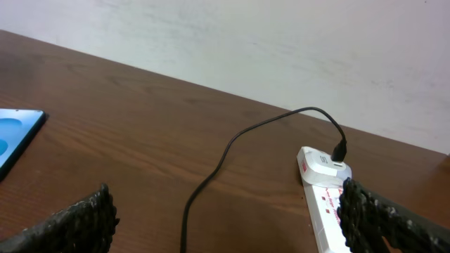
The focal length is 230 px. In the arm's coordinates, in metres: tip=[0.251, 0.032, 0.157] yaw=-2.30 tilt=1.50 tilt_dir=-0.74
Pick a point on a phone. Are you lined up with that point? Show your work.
Phone: at (21, 121)
Going straight down, the gripper lands: below the image
Offset right in the image ≈ -0.274 m
Offset up in the image ≈ 0.223 m
Image right, in the arm's axes = (cos(yaw), sin(yaw)) = (cos(-2.30), sin(-2.30)) = (-0.666, -0.746)
Image up, in the arm's axes = (-sin(yaw), cos(yaw)) = (0.746, -0.666)
Move = offset right × image right + offset up × image up = -0.274 × (-0.666, -0.746) + 0.223 × (0.746, -0.666) = (0.349, 0.056) m
Target = tip + move = (0.251, 0.032) + (0.349, 0.056) = (0.600, 0.088) m
Length of the move = √(0.349² + 0.056²) = 0.353 m
Lined up (within 0.02 m)? 0.353 ≥ 0.02, so no
